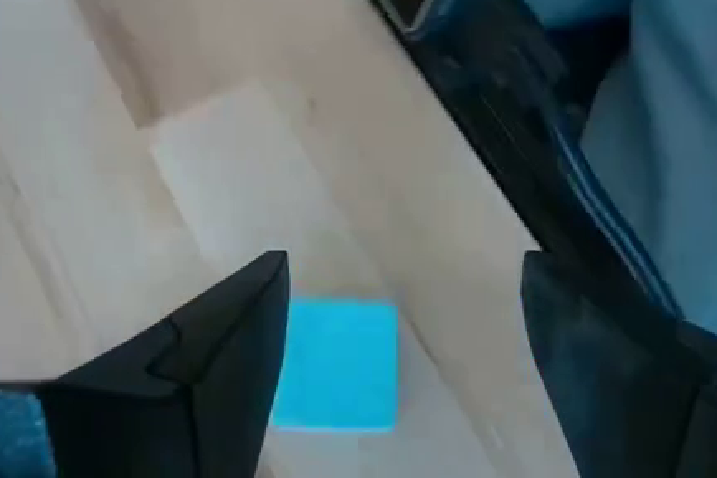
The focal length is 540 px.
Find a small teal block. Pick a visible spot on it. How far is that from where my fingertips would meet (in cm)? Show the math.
Where the fingertips would meet: pixel (411, 278), depth ≈ 11.0 cm
Small teal block: pixel (332, 363), depth ≈ 12.8 cm
Ahead = object depth - fingertip depth = 12.8 - 11.0 = 1.8 cm
Right of the fingertips ≈ -1.7 cm
Down from the fingertips ≈ 2.3 cm
Distance = √(ahead² + right² + down²) = √(1.8² + (-1.7)² + 2.3²) = 3.4 cm
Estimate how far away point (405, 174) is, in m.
0.178
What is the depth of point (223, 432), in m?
0.068
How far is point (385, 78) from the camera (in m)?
0.189
